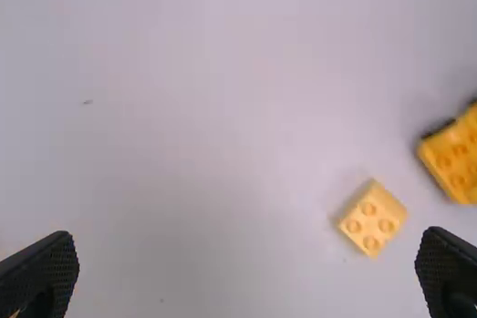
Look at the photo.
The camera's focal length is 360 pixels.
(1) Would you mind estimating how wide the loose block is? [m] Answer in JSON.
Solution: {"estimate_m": 0.04}
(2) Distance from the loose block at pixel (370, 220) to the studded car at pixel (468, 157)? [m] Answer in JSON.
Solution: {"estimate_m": 0.09}
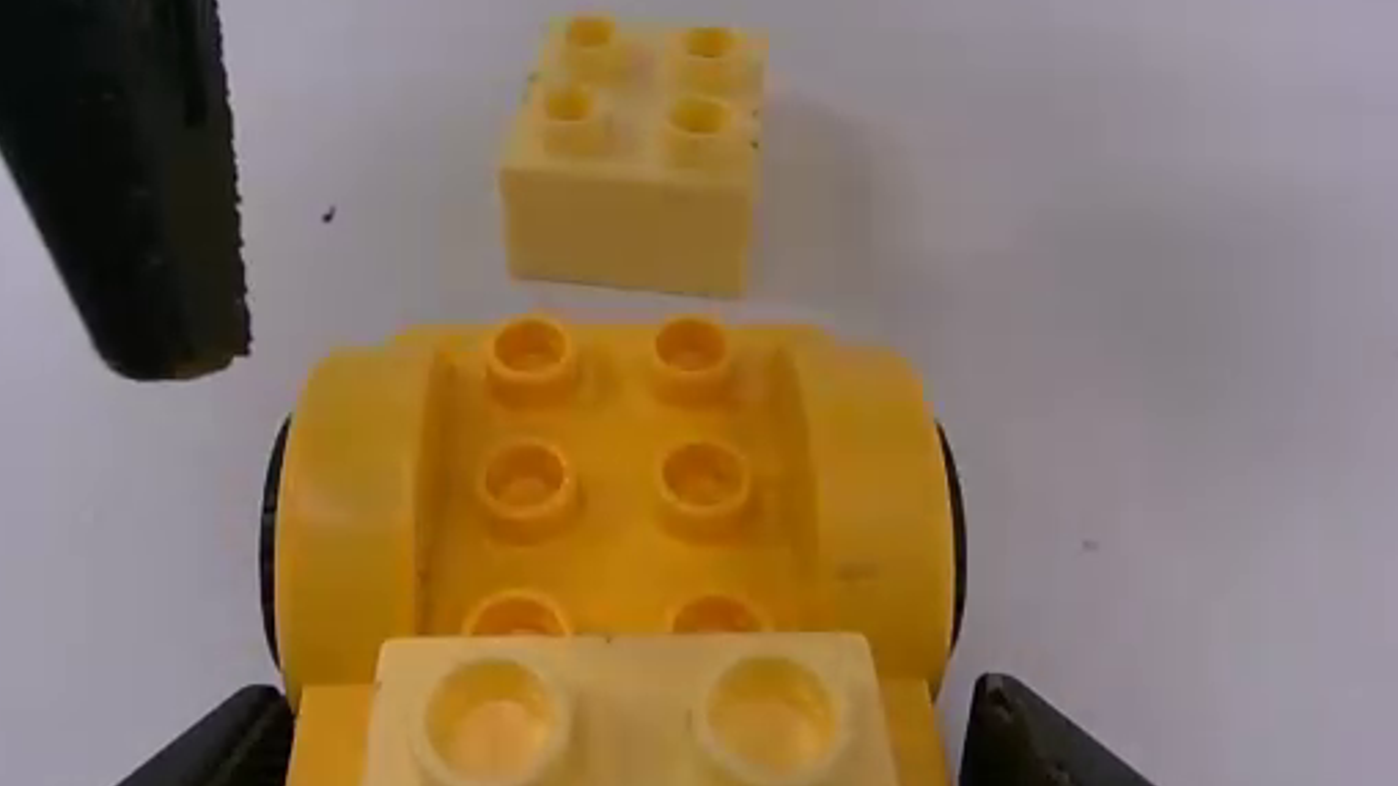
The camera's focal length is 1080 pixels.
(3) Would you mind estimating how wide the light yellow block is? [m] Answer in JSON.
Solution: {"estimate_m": 0.03}
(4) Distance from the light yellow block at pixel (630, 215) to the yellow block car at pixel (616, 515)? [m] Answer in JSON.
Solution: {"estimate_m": 0.05}
